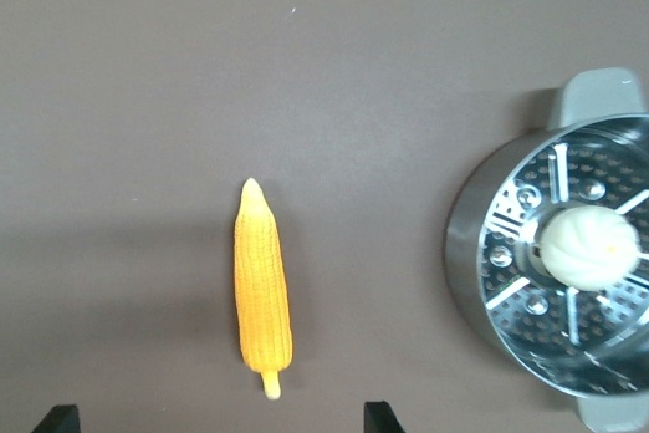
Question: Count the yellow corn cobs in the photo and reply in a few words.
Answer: One corn cob

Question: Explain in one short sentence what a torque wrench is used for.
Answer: A torque wrench is used to tighten bolts or nuts to a specific torque.

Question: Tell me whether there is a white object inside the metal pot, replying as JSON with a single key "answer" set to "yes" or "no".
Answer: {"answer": "yes"}

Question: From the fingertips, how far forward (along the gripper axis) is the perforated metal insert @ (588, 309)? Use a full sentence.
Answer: Depth-wise, along the approach, the perforated metal insert @ (588, 309) lies in front of the fingers by 11.3 in.

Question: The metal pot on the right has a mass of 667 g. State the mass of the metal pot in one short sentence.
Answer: The metal pot has a mass of 667 g.

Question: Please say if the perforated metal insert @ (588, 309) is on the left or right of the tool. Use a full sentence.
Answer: Horizontally, the perforated metal insert @ (588, 309) is offset from the gripper to the right.

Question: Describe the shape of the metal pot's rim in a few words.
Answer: Round, like a circle

